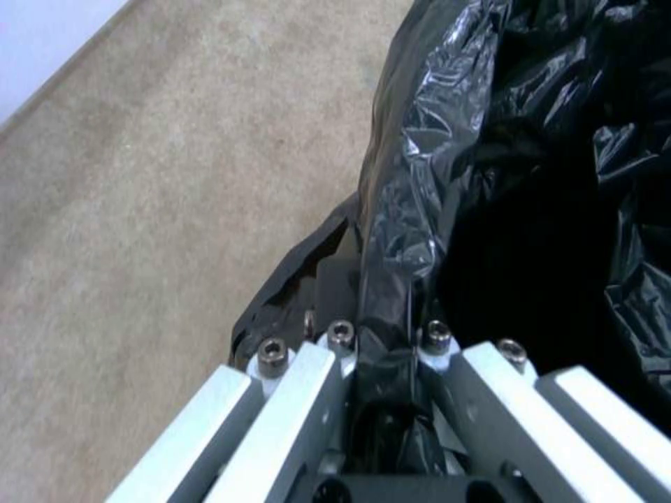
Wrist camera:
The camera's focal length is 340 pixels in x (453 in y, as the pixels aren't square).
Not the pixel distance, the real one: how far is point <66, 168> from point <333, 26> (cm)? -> ~52.4 centimetres
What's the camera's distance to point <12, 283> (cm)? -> ~42.5 centimetres
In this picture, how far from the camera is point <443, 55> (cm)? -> ~11.5 centimetres
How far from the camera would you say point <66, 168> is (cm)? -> ~49.8 centimetres
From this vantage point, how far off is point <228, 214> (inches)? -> ~20.1 inches
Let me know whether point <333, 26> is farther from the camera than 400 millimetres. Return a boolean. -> True
